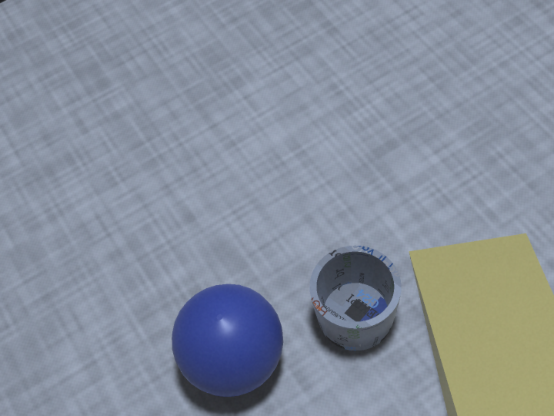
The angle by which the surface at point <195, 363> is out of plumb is 38°.
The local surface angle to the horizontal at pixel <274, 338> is 66°.
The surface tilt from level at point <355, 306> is 0°.
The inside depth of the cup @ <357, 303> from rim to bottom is 1.5 inches.
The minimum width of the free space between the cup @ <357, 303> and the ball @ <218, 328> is 0.9 inches.
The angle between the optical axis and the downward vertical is 31°.
